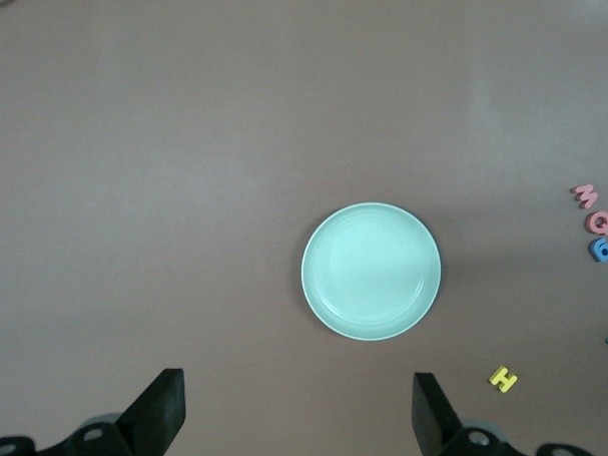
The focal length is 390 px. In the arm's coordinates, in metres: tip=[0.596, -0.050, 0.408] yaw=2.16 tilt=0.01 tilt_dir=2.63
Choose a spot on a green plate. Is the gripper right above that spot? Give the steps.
Green plate: pixel (371, 271)
Where the gripper would land: (314, 264)
Offset right in the image ≈ 0.083 m
Offset up in the image ≈ -0.012 m
Image right, in the arm's axes = (cos(yaw), sin(yaw)) = (cos(2.16), sin(2.16)) = (-0.556, 0.831)
Image up, in the arm's axes = (-sin(yaw), cos(yaw)) = (-0.831, -0.556)
Move = offset right * image right + offset up * image up = 0.083 * (-0.556, 0.831) + (-0.012) * (-0.831, -0.556) = (-0.036, 0.076) m
New position = tip + move = (0.596, -0.050) + (-0.036, 0.076) = (0.560, 0.026) m
Length of the move = sqrt((-0.036)^2 + 0.076^2) = 0.084 m
Lined up (within 0.02 m)? 0.084 >= 0.02, so no
